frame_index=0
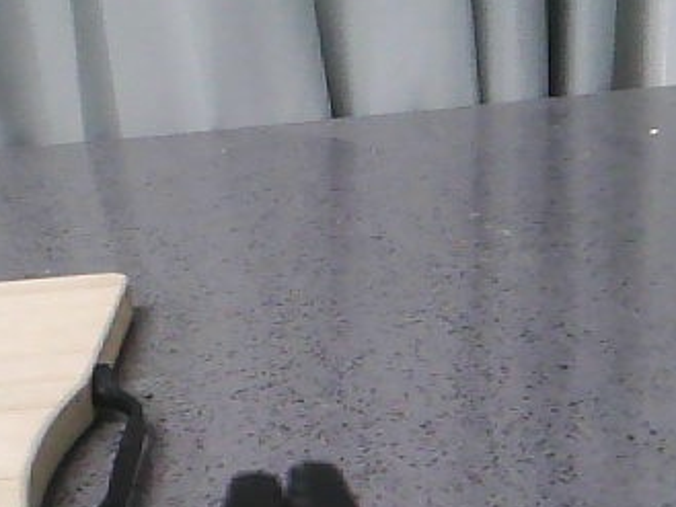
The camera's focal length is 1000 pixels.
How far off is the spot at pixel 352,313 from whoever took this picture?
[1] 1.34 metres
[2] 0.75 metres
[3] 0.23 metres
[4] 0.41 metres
4
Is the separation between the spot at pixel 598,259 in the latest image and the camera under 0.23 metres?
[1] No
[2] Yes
1
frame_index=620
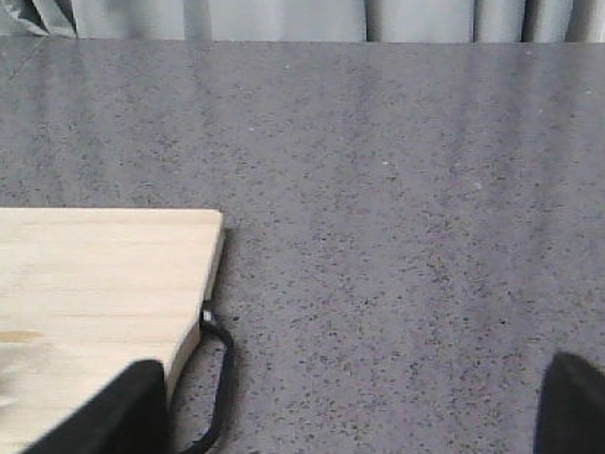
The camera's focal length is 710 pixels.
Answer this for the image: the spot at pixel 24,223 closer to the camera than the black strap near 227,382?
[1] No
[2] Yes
1
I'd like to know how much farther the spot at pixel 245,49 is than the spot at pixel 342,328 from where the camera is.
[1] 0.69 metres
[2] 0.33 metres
2
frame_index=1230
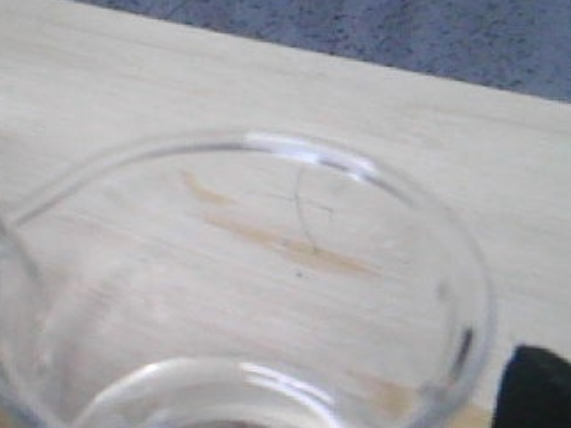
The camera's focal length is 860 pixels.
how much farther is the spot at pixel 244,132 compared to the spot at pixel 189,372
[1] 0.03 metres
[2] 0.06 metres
2
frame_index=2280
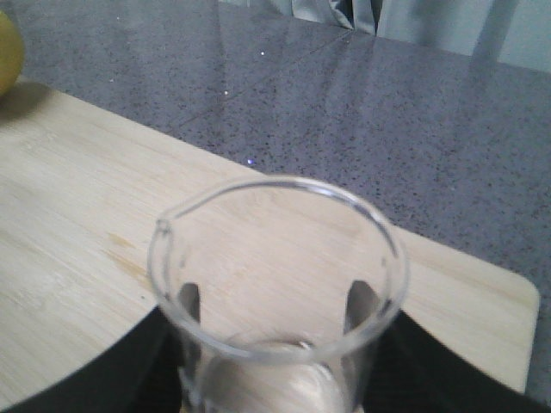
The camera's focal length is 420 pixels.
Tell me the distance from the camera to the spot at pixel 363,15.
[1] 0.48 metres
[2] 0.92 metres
1
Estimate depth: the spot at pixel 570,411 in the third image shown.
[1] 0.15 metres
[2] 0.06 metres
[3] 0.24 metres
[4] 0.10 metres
4
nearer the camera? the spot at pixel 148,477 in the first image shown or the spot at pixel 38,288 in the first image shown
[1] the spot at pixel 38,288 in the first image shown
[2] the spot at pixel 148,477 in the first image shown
2
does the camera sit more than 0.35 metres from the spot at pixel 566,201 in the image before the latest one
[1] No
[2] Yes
1
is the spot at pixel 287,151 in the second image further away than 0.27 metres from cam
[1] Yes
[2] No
1
